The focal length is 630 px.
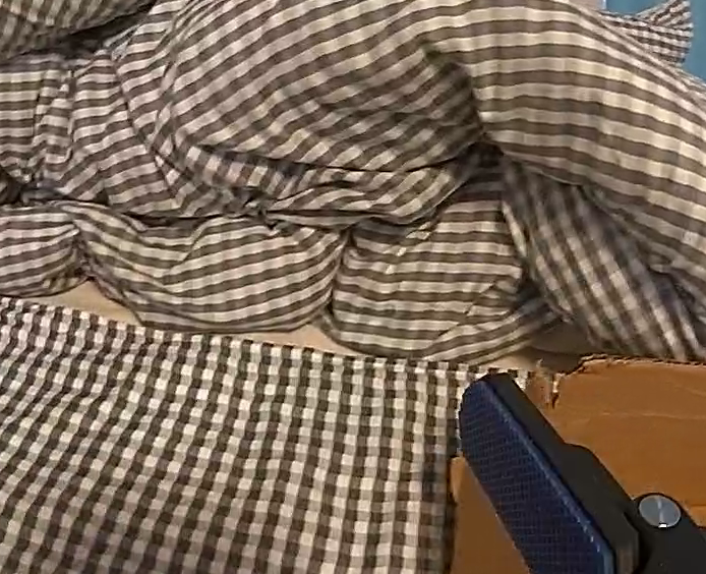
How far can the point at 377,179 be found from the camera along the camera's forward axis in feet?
1.65

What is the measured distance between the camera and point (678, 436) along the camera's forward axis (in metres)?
0.41

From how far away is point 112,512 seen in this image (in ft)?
1.37

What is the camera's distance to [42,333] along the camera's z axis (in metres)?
0.55

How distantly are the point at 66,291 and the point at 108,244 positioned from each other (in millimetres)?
110

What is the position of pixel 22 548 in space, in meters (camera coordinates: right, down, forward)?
(-0.217, 0.194, 0.373)

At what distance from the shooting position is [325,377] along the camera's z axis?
1.804 ft

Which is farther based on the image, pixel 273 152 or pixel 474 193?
pixel 474 193

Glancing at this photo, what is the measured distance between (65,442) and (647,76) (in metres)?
0.52

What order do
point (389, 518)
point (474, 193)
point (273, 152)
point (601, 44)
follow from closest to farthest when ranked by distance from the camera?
point (601, 44) < point (389, 518) < point (273, 152) < point (474, 193)

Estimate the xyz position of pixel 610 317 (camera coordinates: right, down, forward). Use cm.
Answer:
(20.2, 2.9, 46.2)

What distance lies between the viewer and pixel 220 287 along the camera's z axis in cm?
56.6

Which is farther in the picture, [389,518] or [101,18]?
[101,18]

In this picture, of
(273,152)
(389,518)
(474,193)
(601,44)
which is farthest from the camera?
(474,193)

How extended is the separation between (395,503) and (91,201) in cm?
39.6

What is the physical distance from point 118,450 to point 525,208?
381mm

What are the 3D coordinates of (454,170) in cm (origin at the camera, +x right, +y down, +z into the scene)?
(8.8, -9.6, 52.8)

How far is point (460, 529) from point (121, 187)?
1.367 ft

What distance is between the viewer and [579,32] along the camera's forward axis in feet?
1.29

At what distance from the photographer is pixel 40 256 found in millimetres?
549

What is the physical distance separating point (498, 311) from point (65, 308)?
406mm

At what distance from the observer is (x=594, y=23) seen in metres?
0.40

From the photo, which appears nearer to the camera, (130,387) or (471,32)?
(471,32)
